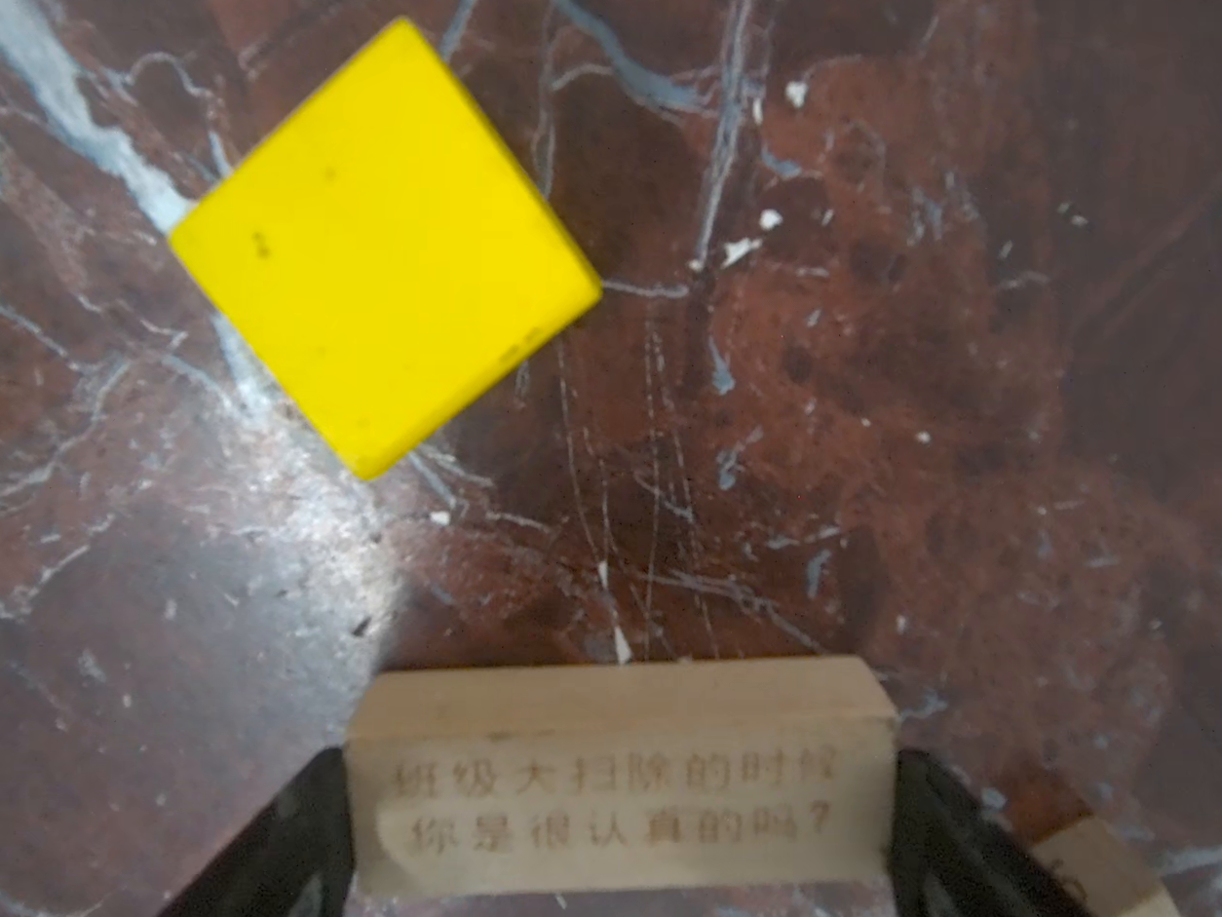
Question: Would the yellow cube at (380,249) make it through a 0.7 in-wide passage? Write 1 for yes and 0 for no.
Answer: 0

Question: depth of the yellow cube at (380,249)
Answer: 6.2 cm.

